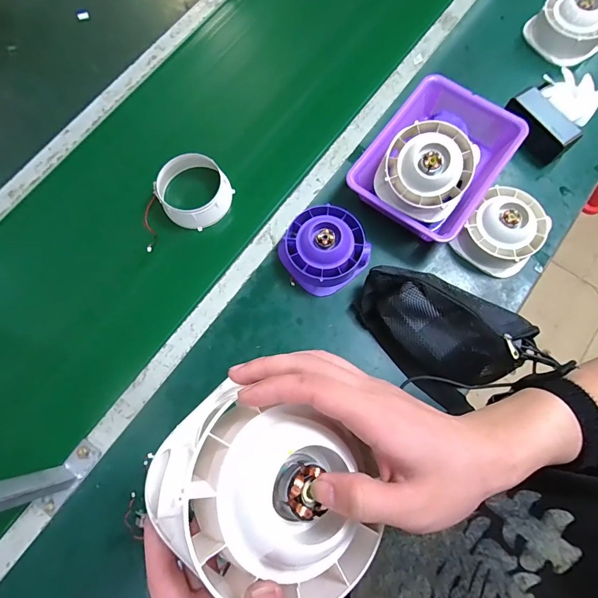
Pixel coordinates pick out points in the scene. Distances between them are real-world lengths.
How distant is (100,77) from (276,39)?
0.362m

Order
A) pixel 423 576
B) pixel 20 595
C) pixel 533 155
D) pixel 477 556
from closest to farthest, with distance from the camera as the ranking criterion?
1. pixel 477 556
2. pixel 423 576
3. pixel 20 595
4. pixel 533 155

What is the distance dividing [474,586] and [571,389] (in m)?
0.140

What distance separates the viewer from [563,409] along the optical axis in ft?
0.763

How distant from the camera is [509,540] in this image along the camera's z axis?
0.227 meters

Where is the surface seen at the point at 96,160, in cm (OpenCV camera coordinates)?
(-39.6, -27.2, 72.0)

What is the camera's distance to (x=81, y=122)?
2.336 feet

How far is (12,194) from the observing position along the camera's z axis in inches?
26.51

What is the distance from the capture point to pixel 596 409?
23.6 cm

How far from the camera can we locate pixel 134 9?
768 millimetres

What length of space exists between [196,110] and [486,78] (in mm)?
568

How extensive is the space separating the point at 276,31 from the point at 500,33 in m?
0.453

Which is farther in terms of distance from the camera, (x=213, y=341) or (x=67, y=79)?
(x=67, y=79)

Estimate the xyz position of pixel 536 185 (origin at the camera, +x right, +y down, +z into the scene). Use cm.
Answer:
(43.2, -20.6, 66.8)

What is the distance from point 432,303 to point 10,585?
0.736 metres

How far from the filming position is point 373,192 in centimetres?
60.9

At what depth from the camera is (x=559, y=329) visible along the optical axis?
1.312 meters

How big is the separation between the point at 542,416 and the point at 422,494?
0.328 feet

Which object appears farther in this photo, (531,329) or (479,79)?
(479,79)

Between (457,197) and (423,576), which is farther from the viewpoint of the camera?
(457,197)

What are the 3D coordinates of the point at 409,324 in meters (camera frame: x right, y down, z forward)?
(0.168, 0.039, 0.557)

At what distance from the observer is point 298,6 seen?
0.770 metres

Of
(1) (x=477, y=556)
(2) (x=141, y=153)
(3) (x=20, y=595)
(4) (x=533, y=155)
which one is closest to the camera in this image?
(1) (x=477, y=556)
